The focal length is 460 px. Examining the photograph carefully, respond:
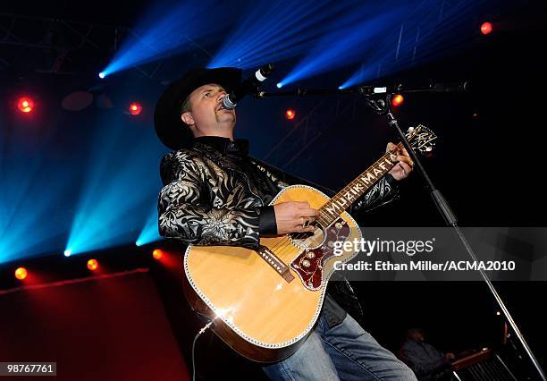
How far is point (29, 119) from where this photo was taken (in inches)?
291

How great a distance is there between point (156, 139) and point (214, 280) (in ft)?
22.0

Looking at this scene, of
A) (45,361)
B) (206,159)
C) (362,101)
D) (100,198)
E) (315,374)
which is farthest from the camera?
(362,101)

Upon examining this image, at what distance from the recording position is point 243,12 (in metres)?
7.99

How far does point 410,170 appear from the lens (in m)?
3.36

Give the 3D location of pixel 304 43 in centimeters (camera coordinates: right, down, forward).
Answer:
(59, -282, 878)

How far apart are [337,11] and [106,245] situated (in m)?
5.90

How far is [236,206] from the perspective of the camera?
2781mm

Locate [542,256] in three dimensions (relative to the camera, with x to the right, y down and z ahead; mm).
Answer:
(5136, 1252, 8719)

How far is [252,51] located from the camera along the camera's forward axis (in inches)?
328

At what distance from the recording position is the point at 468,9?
8836 millimetres

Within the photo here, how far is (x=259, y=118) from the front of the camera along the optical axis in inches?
394

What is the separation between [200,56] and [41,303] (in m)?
5.00

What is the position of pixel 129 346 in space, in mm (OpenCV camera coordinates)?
(-2338, 2527, 7410)

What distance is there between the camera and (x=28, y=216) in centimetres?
717

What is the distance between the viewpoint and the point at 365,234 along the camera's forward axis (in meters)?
8.26

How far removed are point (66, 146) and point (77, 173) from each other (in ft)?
1.58

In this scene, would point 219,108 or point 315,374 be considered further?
point 219,108

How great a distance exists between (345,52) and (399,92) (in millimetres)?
7057

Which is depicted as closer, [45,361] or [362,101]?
[45,361]

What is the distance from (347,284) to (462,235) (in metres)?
0.96

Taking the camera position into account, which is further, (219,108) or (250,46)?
(250,46)

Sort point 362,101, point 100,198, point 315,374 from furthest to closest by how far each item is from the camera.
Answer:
point 362,101, point 100,198, point 315,374
